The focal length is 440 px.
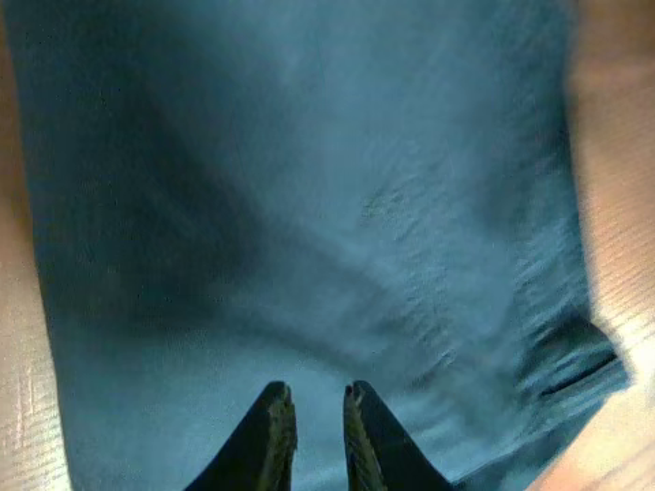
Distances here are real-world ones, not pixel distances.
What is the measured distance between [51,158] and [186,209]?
1.78 inches

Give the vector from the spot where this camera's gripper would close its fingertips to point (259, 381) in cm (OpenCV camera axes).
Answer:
(-2.5, 2.1, 8.3)

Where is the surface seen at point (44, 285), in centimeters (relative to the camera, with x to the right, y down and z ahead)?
(-9.3, 1.3, 14.2)

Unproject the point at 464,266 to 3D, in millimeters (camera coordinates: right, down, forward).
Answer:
(69, 11, 225)

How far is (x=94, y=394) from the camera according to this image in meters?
0.152

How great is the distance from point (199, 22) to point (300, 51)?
0.040m

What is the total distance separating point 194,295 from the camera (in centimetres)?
16.5

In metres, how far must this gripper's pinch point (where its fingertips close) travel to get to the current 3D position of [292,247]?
0.094

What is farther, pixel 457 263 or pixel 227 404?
pixel 457 263

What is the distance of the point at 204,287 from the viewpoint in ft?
0.546

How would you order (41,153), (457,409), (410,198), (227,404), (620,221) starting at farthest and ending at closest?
(620,221) > (457,409) > (410,198) > (227,404) > (41,153)

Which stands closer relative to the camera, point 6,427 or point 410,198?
point 6,427

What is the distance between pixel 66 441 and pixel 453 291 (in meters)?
0.175

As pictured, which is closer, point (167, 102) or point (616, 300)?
point (167, 102)

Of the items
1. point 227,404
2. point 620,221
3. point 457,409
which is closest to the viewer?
point 227,404

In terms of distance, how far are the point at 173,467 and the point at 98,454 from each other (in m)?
0.027

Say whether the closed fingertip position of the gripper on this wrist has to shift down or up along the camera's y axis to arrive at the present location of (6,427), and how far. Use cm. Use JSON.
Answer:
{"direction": "down", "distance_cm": 2.5}

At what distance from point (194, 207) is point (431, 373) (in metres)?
0.139

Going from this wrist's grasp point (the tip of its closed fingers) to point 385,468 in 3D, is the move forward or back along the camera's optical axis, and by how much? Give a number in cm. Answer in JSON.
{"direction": "back", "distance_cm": 3.4}

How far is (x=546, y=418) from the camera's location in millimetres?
261

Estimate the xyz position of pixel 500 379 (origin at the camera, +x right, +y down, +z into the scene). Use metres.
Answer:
(0.093, 0.073, 0.241)

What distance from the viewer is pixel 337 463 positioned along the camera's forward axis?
196 mm

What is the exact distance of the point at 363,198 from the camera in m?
0.195

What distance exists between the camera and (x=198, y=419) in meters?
0.168

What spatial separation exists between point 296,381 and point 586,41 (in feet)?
0.808

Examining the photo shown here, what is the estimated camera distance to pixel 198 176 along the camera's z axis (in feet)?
0.532

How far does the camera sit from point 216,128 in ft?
0.537
